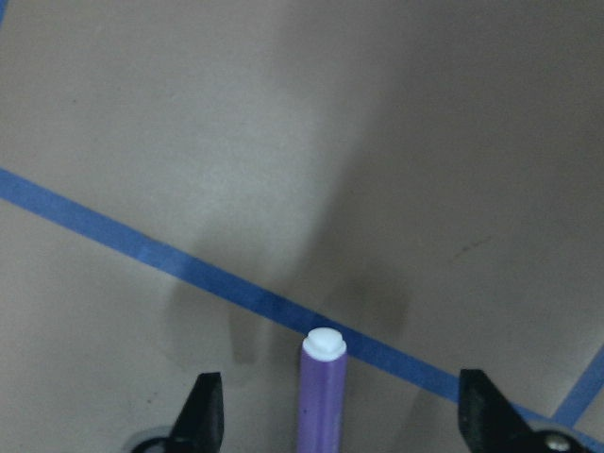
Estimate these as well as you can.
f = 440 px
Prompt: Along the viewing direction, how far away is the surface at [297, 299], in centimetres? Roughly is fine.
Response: 17 centimetres.

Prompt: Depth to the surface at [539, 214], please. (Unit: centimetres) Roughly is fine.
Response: 16 centimetres.

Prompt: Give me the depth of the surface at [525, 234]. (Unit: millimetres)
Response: 163 millimetres.

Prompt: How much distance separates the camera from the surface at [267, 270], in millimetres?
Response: 168 millimetres.

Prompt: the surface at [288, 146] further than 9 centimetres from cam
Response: Yes.

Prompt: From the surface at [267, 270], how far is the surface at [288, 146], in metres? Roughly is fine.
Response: 0.05 metres.

